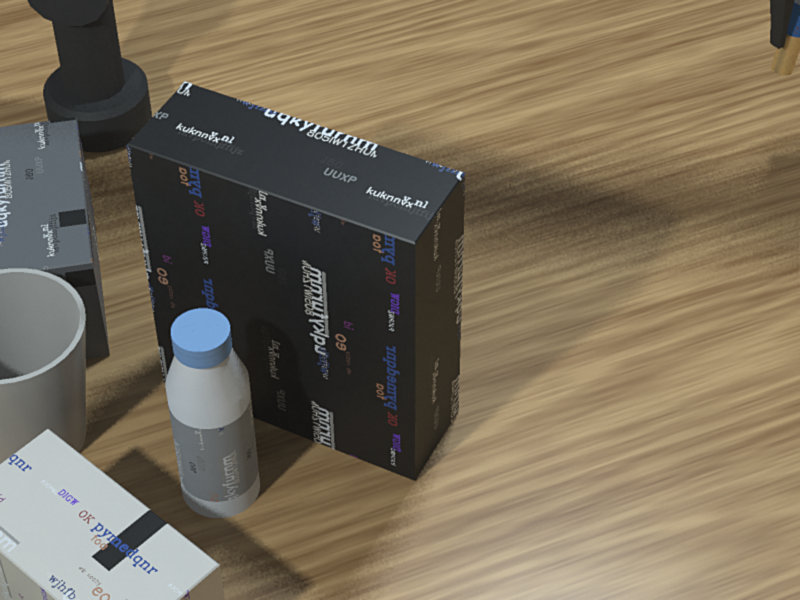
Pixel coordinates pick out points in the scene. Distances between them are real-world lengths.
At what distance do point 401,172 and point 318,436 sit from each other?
188 millimetres

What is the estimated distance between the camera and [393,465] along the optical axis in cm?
97.0

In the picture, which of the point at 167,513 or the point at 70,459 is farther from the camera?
the point at 167,513

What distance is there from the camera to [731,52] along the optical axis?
123.7 cm

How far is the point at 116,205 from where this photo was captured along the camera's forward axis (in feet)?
3.71

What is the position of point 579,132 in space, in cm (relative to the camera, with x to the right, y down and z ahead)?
(12.2, -11.4, 117.8)

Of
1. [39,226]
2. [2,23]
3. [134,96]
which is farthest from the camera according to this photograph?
[2,23]

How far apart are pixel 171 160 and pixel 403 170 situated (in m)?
0.12

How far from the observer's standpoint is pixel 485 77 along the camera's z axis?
1219mm

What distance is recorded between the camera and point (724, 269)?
1.09m

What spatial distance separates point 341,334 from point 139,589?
0.17 metres

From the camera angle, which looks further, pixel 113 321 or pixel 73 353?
pixel 113 321

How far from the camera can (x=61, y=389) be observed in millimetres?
926

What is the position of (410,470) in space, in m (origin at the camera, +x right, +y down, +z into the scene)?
(0.006, 0.095, 0.965)

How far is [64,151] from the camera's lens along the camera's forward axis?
1.05 metres

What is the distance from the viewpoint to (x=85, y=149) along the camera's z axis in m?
1.16

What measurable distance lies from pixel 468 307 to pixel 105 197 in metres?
0.26

